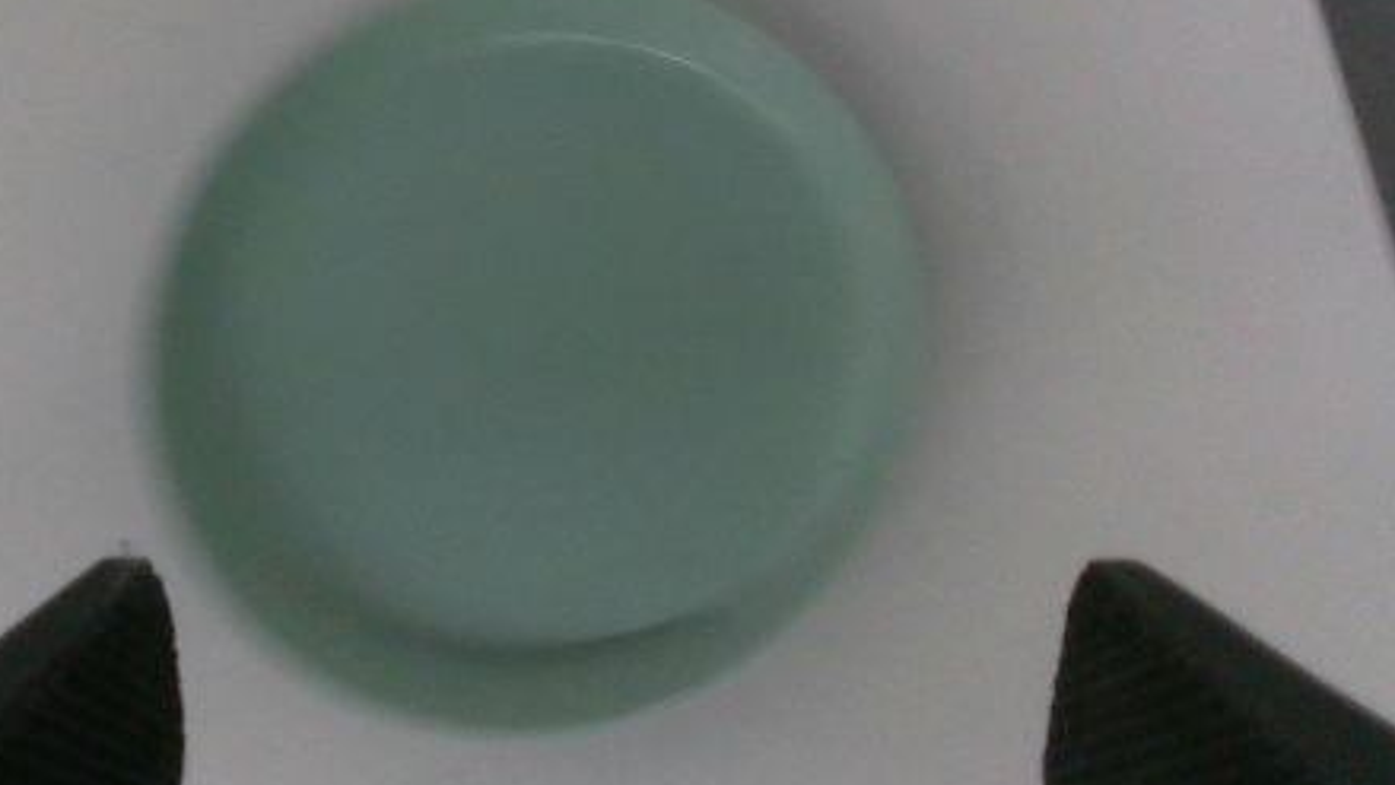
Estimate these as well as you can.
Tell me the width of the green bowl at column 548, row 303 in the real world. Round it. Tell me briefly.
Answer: Probably around 0.18 m.
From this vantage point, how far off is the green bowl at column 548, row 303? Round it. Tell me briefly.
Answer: It's 0.37 m away.
